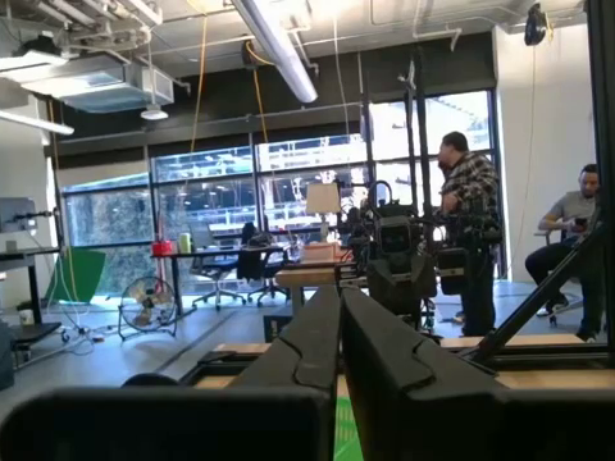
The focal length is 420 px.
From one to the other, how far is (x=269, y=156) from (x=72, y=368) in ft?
9.84

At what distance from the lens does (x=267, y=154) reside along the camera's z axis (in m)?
5.01

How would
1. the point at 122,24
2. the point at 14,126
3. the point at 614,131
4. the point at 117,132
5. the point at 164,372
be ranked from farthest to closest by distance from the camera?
the point at 117,132, the point at 14,126, the point at 122,24, the point at 164,372, the point at 614,131

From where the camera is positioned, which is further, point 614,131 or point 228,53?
point 228,53

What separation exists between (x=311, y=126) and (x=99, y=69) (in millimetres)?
2319

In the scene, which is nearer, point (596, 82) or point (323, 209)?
point (596, 82)

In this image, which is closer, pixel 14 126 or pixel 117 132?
pixel 14 126

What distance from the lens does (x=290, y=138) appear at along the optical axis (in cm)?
495.7

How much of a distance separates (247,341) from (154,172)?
2.62 m

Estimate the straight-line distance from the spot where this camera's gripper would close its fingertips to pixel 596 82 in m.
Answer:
0.75

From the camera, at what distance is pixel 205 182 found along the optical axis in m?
5.14

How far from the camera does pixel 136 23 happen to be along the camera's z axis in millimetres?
3650

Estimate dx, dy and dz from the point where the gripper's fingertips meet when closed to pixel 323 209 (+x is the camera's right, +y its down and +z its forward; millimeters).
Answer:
(101, -168, 2809)

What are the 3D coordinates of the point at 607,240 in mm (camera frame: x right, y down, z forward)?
(475, 15, 655)

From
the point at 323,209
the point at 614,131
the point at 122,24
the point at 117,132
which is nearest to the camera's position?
the point at 614,131

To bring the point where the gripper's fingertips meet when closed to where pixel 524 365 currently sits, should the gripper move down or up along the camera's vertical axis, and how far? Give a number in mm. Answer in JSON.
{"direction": "down", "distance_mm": 206}

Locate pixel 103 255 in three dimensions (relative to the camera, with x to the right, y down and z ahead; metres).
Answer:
(-2.528, 0.308, 5.077)

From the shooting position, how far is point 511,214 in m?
4.20

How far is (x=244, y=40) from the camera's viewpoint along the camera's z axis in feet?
14.34

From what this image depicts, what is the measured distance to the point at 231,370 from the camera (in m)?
0.78

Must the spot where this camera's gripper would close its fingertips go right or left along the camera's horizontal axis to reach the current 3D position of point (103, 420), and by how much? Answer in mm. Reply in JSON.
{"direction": "left", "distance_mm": 26}

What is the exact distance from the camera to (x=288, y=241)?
4904mm

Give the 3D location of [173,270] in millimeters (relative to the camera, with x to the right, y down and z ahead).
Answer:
(-1608, 484, 4953)

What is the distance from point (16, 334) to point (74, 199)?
6.998ft

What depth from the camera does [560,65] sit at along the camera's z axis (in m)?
4.06

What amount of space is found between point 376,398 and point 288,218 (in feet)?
16.11

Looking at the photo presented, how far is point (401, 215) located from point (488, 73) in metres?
4.51
